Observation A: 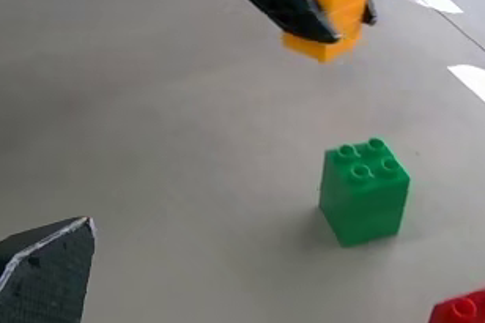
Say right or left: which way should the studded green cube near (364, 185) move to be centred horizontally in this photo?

left

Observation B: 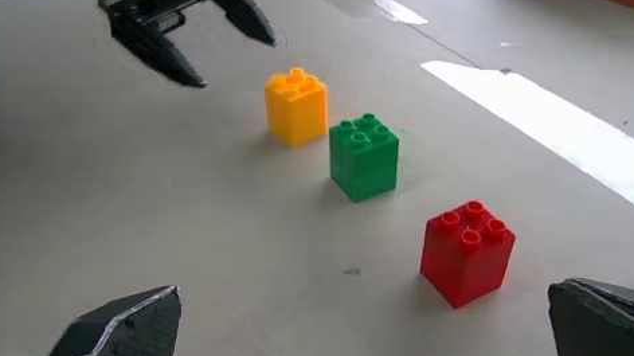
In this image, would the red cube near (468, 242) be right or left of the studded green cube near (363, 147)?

right

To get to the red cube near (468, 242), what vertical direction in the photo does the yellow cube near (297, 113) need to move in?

down

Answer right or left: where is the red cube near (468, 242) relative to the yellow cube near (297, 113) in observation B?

right

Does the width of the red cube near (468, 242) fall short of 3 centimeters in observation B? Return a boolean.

false

